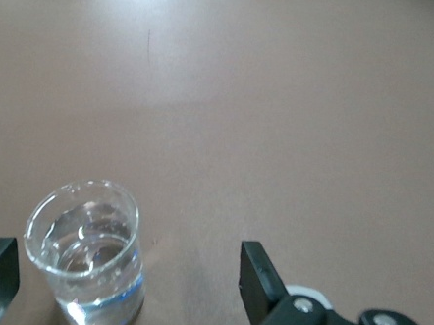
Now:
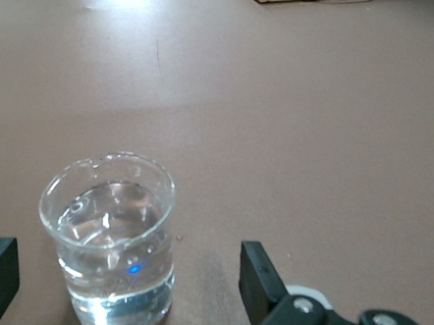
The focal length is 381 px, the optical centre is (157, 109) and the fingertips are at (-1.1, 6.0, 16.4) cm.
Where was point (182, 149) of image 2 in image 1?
[172, 151]
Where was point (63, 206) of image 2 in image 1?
[46, 228]
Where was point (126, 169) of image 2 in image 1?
[100, 193]
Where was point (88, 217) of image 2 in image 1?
[69, 231]
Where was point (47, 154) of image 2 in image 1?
[42, 156]
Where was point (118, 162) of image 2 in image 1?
[93, 188]
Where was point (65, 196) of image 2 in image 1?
[48, 219]
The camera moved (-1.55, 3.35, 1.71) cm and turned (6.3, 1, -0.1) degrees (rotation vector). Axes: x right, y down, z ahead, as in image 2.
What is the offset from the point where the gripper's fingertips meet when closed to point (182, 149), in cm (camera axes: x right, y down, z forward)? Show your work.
Same point in image 1: (172, 151)
Lens distortion: small
With the camera's turn undone = (172, 151) rotated by (-6.3, -1, 0.1) degrees = (165, 194)
Shift in y = 194 − 149 = 45 px
Pixels from centre = 194 − 109 = 85 px
Depth = (focal length × move down − pixels from centre × move ahead) / shift = (381 × 3.35 − 85 × 1.71) / 45 = (1276.35 − 145.35) / 45 = 1131 / 45 = 25.1 cm
Right of the camera = (x − centre x) × depth / focal length = (182 − 157) × 25.1 / 381 = 1.6 cm
Down from the camera = (y − centre y) × depth / focal length = (149 − 109) × 25.1 / 381 = 2.6 cm
Offset = (right, down, depth) − fingertips = (1.6, 2.6, 25.1) − (-1.1, 6.0, 16.4) = (2.7, -3.4, 8.7) cm
Would closing now pinch that exact spot? no
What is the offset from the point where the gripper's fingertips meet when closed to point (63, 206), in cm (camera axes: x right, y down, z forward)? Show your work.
Same point in image 1: (46, 228)
Lens distortion: small
With the camera's turn undone = (46, 228) rotated by (-6.3, -1, 0.1) degrees = (34, 276)
Shift in y = 276 − 206 = 70 px
Pixels from centre = 276 − 109 = 167 px
Depth = (focal length × move down − pixels from centre × move ahead) / shift = (381 × 3.35 − 167 × 1.71) / 70 = (1276.35 − 285.57) / 70 = 990.78 / 70 = 14.2 cm
Right of the camera = (x − centre x) × depth / focal length = (63 − 157) × 14.2 / 381 = -3.5 cm
Down from the camera = (y − centre y) × depth / focal length = (206 − 109) × 14.2 / 381 = 3.6 cm
Offset = (right, down, depth) − fingertips = (-3.5, 3.6, 14.2) − (-1.1, 6.0, 16.4) = (-2.4, -2.4, -2.2) cm
Would closing now pinch that exact spot? no
